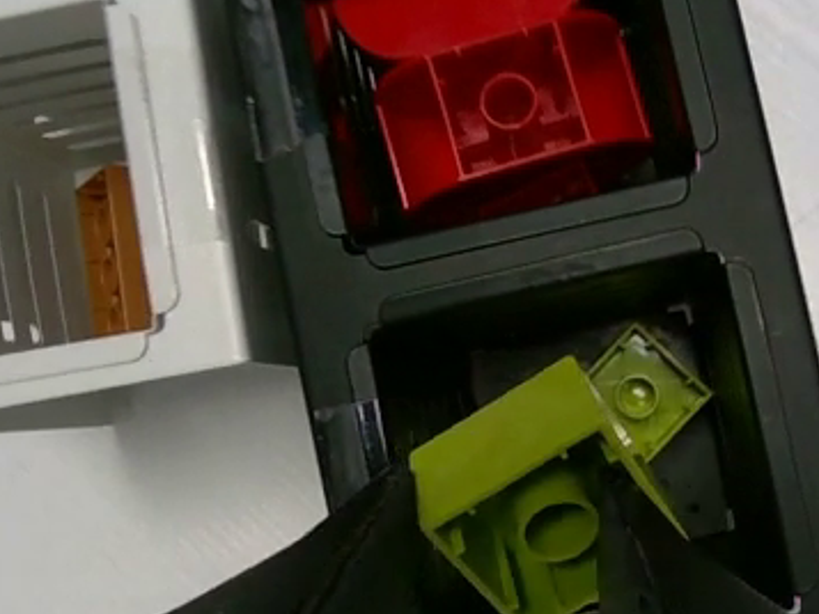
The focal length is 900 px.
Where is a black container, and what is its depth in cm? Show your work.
Position in the image: (418, 319)
Edge pixels: (293, 315), (782, 209)
Size in pixels = sqrt((782 - 293)^2 + (315 - 209)^2) = 500 px
Real size: about 10.4 cm
Distance = focal length * real size / size in pixels = 900 * 10.4 / 500 = 18.7 cm
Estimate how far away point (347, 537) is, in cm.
11.0
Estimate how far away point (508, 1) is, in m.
0.213
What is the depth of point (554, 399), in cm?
14.2
